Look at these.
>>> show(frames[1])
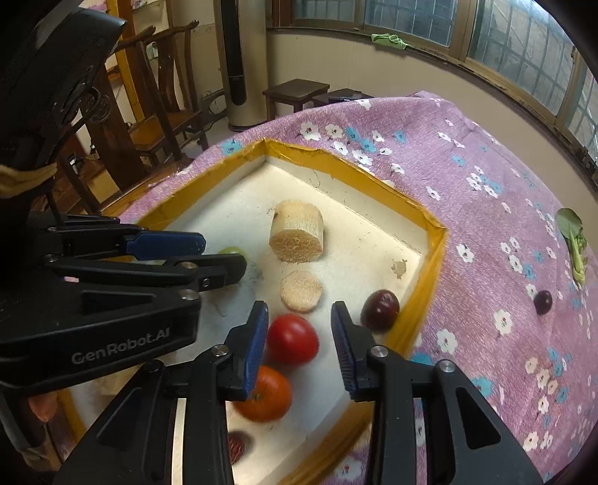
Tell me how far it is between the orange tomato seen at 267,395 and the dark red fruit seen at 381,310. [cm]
8.4

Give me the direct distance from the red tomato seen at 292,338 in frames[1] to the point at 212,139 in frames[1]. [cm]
189.1

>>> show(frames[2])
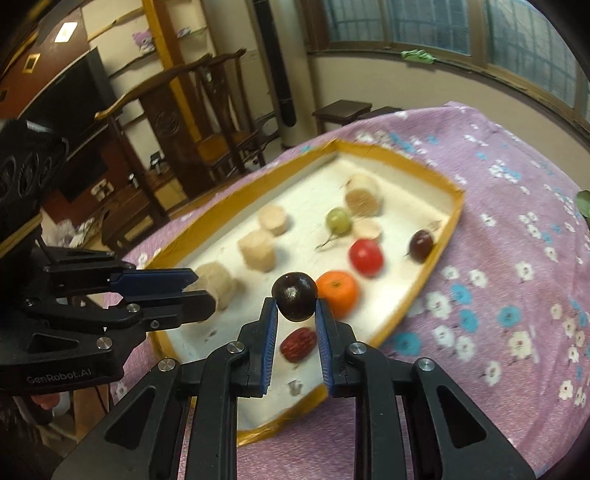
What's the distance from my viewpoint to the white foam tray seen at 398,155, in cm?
21.8

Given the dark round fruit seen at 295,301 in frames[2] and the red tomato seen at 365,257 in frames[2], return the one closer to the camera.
dark round fruit

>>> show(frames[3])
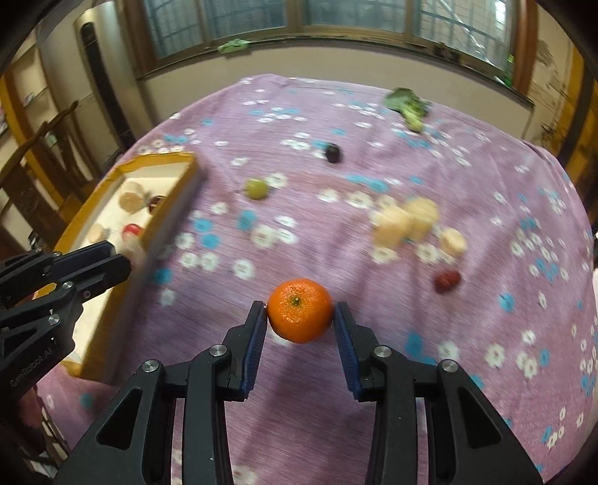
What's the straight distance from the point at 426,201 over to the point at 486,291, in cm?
11.2

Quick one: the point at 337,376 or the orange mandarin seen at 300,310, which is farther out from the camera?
point at 337,376

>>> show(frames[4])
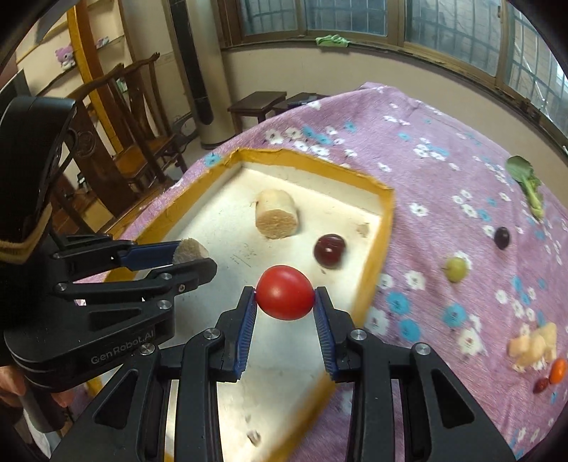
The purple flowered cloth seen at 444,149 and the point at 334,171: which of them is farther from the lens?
purple flowered cloth seen at 444,149

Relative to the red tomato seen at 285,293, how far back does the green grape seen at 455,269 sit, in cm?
4.7

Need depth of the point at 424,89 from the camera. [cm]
74.6

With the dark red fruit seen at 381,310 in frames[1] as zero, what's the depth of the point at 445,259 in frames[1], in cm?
3.4

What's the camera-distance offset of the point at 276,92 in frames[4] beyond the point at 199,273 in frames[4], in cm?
112.2

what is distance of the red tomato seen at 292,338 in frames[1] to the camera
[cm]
12.1

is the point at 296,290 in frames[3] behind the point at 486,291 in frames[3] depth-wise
no

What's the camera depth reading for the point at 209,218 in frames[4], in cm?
22.3

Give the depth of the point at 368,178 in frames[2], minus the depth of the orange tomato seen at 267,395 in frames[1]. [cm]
11.2

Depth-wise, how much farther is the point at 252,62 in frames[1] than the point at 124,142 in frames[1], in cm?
73.0

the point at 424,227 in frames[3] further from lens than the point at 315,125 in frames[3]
no

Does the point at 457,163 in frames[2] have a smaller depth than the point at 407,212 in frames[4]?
no

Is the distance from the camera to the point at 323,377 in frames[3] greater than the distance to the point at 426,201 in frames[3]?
no

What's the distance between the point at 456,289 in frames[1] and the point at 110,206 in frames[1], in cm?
90.0

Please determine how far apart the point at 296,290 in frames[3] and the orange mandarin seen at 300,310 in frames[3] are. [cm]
1.1

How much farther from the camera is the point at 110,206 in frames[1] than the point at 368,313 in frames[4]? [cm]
42.5

